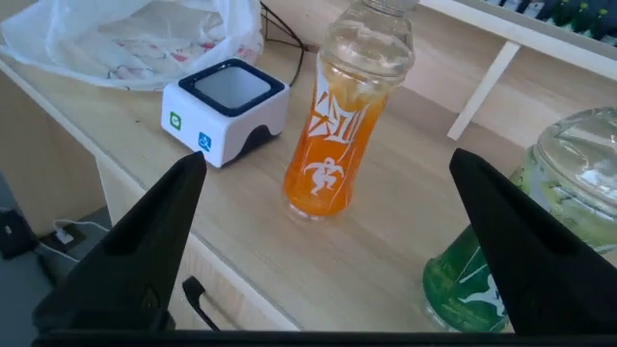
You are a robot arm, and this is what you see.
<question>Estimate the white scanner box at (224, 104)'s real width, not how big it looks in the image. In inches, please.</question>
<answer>5.4 inches</answer>
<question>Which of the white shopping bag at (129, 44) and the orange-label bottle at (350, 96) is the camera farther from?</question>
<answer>the white shopping bag</answer>
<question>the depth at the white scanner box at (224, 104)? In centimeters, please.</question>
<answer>33.8 centimeters</answer>
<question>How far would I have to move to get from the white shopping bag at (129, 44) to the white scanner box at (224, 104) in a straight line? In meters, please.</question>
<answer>0.297 meters</answer>
